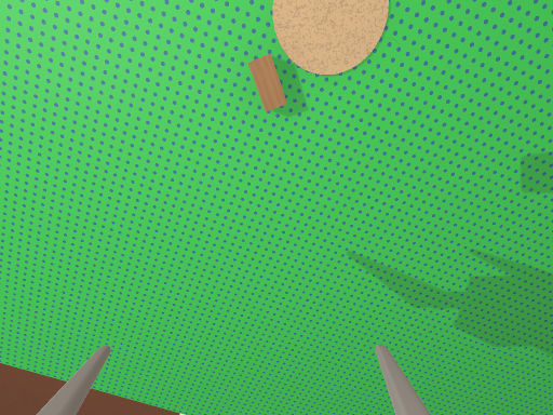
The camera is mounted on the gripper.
How far is the point at 512,326 beyond the coaster @ 328,31 as seen from the camera in cm?
Answer: It's 12.3 centimeters deeper.
How far is the point at 488,352 beyond the block @ 267,82 as seen from the camera in cm?
Answer: It's 14.5 centimeters deeper.
How far is the point at 154,365 beyond the point at 416,154 as seen from the camera in cm?
Answer: It's 11.4 centimeters deeper.
